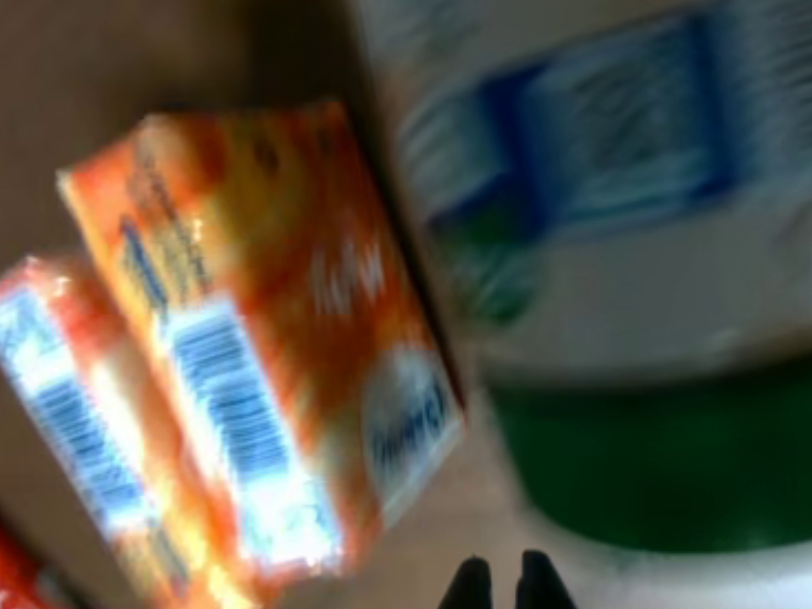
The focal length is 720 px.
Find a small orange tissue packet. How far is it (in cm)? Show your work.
Location: (224, 204)
Edge pixels: (184, 115), (382, 528)
Span in pixels = √((382 - 184)² + (528 - 115)²) = 458 px
True span ≈ 7.1 cm
Distance = focal length · true span / span in pixels = 720 · 7.1 / 458 = 11.2 cm
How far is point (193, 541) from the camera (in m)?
0.128
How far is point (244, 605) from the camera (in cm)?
13.1
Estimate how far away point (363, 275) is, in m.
0.131
